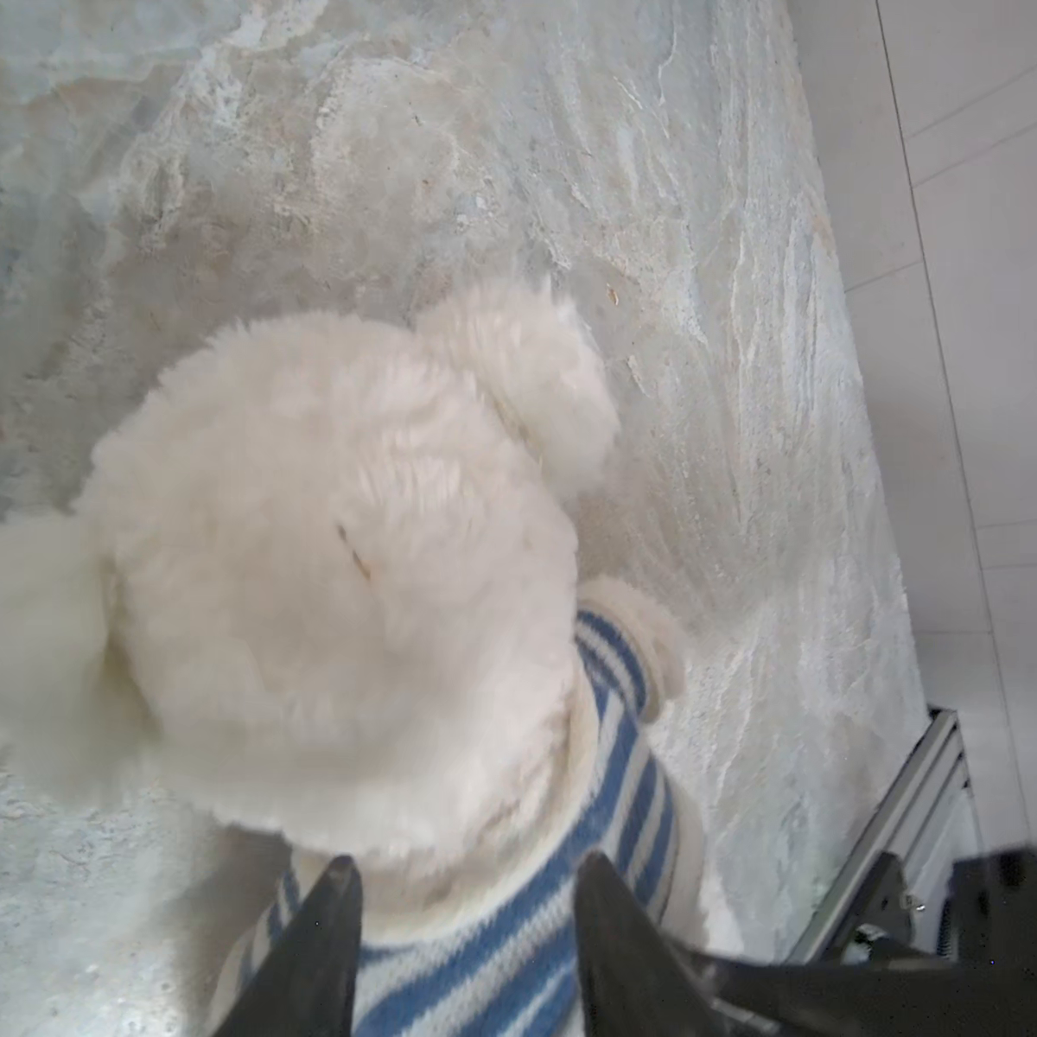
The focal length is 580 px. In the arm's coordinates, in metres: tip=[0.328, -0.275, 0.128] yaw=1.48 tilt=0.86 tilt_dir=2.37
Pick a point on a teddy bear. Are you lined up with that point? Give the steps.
Teddy bear: at (301, 624)
Where the gripper would land, going straight down: (366, 838)
Offset right in the image ≈ -0.018 m
Offset up in the image ≈ 0.041 m
Image right, in the arm's axes = (cos(yaw), sin(yaw)) = (cos(1.48), sin(1.48)) = (0.091, 0.996)
Image up, in the arm's axes = (-sin(yaw), cos(yaw)) = (-0.996, 0.091)
Move = offset right × image right + offset up × image up = -0.018 × (0.091, 0.996) + 0.041 × (-0.996, 0.091) = (-0.042, -0.014) m
New position = tip + move = (0.328, -0.275) + (-0.042, -0.014) = (0.286, -0.289) m
Length of the move = √((-0.042)² + (-0.014)²) = 0.044 m
Lined up (within 0.02 m)? 0.044 ≥ 0.02, so no
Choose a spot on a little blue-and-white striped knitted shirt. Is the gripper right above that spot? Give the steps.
Little blue-and-white striped knitted shirt: at (480, 981)
Where the gripper would land, going straight down: (366, 838)
Offset right in the image ≈ 0.028 m
Offset up in the image ≈ -0.034 m
Image right, in the arm's axes = (cos(yaw), sin(yaw)) = (cos(1.48), sin(1.48)) = (0.091, 0.996)
Image up, in the arm's axes = (-sin(yaw), cos(yaw)) = (-0.996, 0.091)
Move = offset right × image right + offset up × image up = 0.028 × (0.091, 0.996) + (-0.034) × (-0.996, 0.091) = (0.036, 0.025) m
New position = tip + move = (0.328, -0.275) + (0.036, 0.025) = (0.364, -0.250) m
Length of the move = √(0.036² + 0.025²) = 0.044 m
Lined up (within 0.02 m)? 0.044 ≥ 0.02, so no
